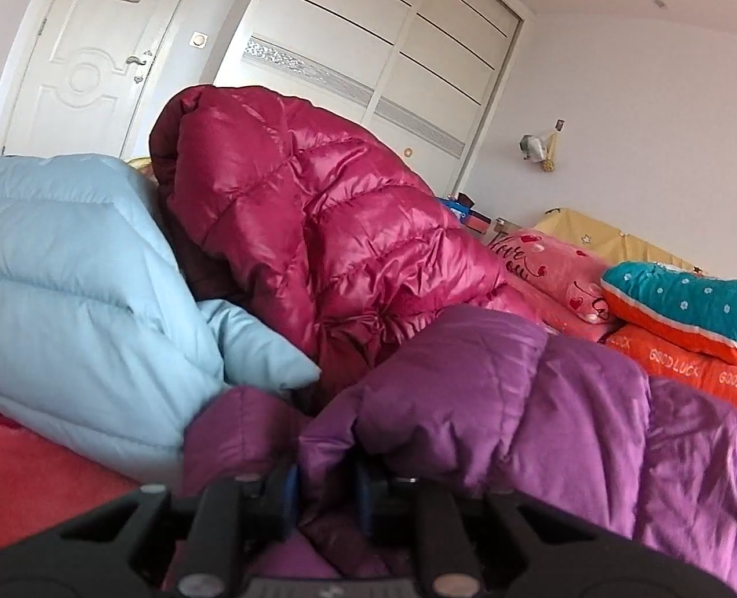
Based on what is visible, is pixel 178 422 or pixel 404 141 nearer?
pixel 178 422

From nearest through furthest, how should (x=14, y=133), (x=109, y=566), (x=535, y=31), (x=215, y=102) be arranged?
(x=109, y=566)
(x=215, y=102)
(x=14, y=133)
(x=535, y=31)

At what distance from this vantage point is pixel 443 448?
0.11 metres

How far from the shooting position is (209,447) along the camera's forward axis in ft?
0.45

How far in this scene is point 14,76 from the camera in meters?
1.51

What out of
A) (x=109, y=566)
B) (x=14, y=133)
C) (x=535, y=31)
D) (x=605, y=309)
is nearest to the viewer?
(x=109, y=566)

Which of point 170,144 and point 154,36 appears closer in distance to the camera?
point 170,144

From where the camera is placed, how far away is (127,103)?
1.91 m

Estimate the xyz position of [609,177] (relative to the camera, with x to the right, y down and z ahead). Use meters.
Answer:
(1.171, -0.625, 1.834)

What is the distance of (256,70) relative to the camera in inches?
73.98

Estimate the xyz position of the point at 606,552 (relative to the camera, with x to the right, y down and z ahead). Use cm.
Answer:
(4.4, 4.2, 5.9)

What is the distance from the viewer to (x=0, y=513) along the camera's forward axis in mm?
97

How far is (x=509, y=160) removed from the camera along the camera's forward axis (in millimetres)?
2345

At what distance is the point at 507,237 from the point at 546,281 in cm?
35.0

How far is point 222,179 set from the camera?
0.17 metres

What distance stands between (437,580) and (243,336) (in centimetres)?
14.2

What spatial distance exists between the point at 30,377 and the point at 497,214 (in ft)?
7.98

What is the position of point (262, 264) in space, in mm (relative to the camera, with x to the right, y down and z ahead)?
(-45, -15, 181)

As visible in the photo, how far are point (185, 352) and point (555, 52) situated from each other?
282.8cm

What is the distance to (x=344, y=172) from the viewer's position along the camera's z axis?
0.847 ft

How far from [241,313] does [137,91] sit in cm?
237.4

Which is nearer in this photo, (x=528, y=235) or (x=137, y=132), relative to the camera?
(x=528, y=235)

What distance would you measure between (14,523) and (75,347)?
0.228 ft
